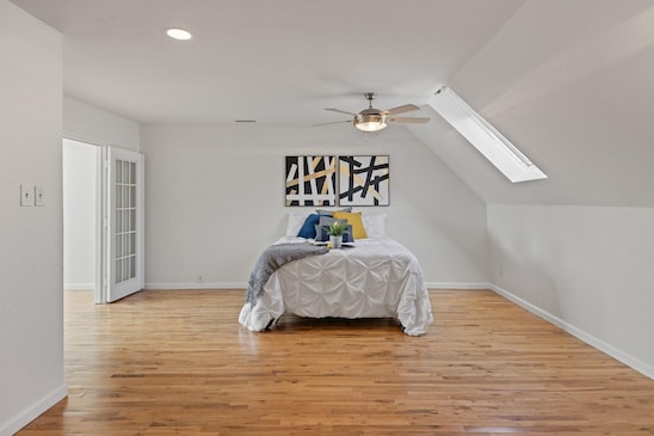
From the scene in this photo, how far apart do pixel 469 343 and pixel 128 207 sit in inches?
177

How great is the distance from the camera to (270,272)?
3.86 meters

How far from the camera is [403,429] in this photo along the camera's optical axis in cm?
218

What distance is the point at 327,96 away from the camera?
415 centimetres

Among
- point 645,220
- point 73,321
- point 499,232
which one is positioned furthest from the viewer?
point 499,232

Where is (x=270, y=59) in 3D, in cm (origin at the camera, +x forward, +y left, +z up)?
(310, 43, 122)

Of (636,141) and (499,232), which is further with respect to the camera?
(499,232)

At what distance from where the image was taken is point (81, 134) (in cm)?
450

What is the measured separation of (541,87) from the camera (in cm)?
262

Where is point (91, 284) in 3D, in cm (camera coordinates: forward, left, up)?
(589, 331, -93)

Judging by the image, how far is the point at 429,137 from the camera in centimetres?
524

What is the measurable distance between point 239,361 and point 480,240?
383cm

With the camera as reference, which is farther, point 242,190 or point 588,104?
point 242,190

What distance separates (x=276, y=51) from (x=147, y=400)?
8.11ft

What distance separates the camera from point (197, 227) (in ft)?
19.0

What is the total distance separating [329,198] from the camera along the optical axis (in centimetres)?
573

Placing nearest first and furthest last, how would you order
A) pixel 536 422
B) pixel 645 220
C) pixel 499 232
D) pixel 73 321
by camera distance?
pixel 536 422 < pixel 645 220 < pixel 73 321 < pixel 499 232

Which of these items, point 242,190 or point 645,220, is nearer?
point 645,220

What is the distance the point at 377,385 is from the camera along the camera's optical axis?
270 cm

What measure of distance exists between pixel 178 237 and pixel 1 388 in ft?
12.1

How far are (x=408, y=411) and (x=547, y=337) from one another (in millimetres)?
1909

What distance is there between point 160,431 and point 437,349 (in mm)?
2110

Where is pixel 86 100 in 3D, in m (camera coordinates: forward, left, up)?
(4.46, 2.60, 1.27)
